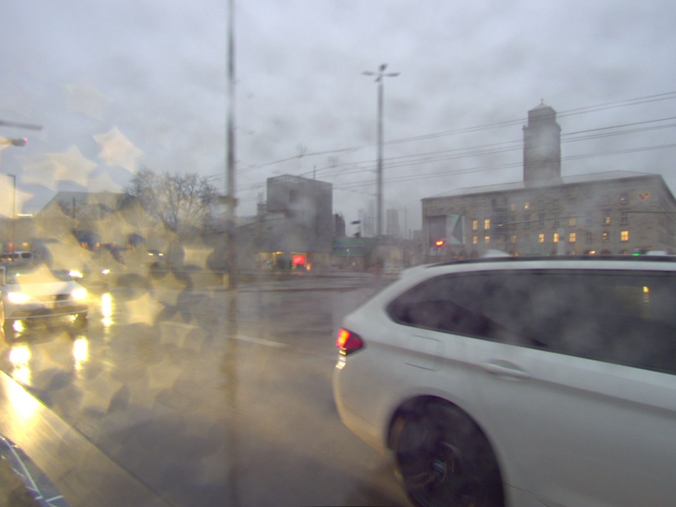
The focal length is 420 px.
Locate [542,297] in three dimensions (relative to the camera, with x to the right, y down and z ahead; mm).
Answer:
(1098, 228, 2219)

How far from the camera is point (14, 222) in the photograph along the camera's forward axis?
38029mm

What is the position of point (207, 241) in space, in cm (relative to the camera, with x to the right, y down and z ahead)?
(-2289, -216, 7509)

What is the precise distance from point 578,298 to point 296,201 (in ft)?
200

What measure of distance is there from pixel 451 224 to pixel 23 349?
61.8 metres

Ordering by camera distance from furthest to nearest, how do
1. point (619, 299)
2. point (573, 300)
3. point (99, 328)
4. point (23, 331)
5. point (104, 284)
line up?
1. point (104, 284)
2. point (23, 331)
3. point (99, 328)
4. point (573, 300)
5. point (619, 299)

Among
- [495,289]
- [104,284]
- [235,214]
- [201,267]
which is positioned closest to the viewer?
[495,289]

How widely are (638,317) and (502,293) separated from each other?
1.10 metres

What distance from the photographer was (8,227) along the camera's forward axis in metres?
42.5

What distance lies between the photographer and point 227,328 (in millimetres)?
19113

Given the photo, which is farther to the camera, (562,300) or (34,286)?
(34,286)

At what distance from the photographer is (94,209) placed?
29.3 m

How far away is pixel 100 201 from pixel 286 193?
3278 centimetres

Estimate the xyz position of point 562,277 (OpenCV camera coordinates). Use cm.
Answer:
(118, 12, 217)

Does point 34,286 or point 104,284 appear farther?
point 104,284

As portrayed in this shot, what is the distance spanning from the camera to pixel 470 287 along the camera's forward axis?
8.13 feet

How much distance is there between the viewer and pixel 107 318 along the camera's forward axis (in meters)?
10.8

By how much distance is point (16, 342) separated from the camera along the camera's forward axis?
10569 millimetres

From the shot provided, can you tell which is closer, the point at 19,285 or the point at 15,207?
the point at 19,285

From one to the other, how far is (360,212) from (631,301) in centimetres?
2607

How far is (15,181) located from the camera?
125ft

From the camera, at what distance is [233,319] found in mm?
19129

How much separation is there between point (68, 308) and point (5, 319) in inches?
50.8
